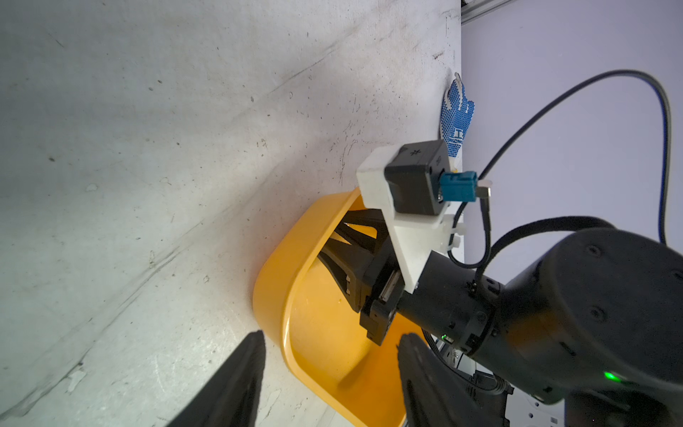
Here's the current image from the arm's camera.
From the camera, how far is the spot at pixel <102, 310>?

13.5 cm

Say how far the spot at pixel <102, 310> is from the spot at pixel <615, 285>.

25.2 cm

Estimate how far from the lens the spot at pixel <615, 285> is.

9.9 cm

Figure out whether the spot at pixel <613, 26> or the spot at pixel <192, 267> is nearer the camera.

the spot at pixel <192, 267>

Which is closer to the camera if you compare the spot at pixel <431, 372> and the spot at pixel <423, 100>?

the spot at pixel <431, 372>

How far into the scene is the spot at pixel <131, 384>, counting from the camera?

14.5 cm

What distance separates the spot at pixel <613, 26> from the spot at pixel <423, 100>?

41.4 cm

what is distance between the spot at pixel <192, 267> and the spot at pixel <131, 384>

7.0 cm

